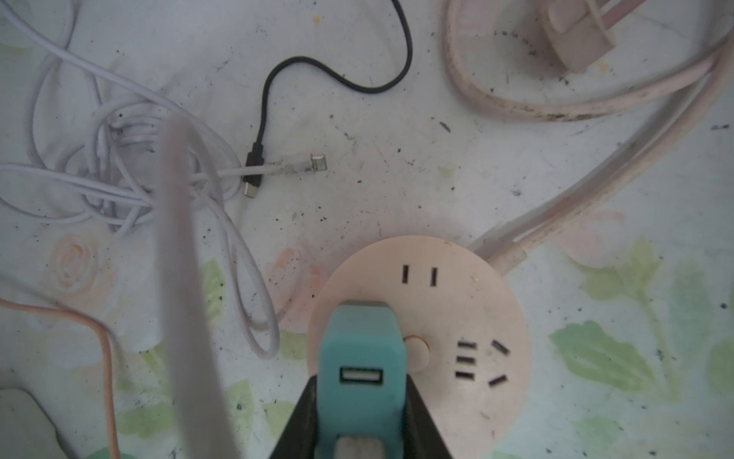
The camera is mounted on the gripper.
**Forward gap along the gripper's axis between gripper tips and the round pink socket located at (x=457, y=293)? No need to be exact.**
about 3 centimetres

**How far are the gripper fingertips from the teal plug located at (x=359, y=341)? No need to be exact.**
about 3 centimetres

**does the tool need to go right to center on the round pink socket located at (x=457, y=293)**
yes

